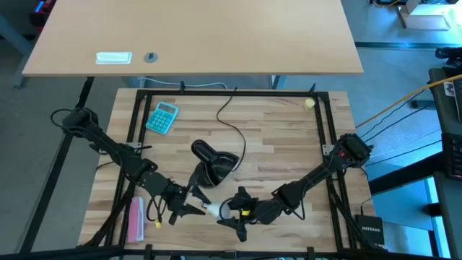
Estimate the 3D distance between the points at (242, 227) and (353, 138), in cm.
42.0
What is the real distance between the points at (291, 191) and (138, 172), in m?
0.48
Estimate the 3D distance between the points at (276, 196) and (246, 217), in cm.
12.0
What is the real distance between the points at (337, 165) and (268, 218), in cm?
24.6
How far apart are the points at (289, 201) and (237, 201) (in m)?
0.16
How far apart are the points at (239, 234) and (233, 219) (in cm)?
5.3
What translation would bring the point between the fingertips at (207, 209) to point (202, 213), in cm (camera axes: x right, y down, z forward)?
-1.6, 1.3, -0.4
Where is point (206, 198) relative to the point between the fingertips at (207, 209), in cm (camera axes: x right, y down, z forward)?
-0.4, -3.5, -0.5
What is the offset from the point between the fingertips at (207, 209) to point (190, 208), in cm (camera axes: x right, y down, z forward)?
-5.7, -0.3, -0.2
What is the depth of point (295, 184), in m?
0.71
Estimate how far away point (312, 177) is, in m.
0.69
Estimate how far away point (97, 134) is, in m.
0.68
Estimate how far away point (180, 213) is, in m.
0.73
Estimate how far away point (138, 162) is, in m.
0.72
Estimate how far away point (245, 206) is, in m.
0.69
